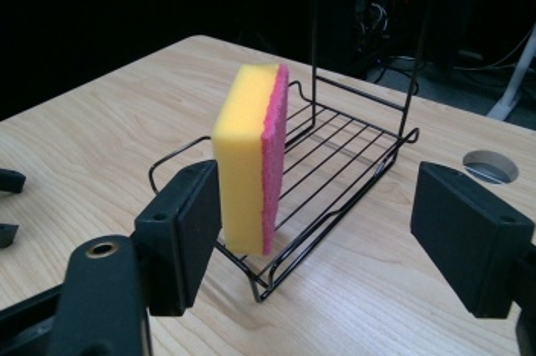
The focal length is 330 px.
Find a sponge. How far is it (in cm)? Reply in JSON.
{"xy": [248, 152], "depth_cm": 15.6}
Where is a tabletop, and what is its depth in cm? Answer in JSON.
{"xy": [82, 143], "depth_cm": 40.0}
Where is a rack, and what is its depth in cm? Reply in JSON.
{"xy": [334, 151], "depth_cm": 35.9}
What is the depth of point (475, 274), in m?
0.073
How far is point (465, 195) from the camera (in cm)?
7.9
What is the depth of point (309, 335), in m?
0.222
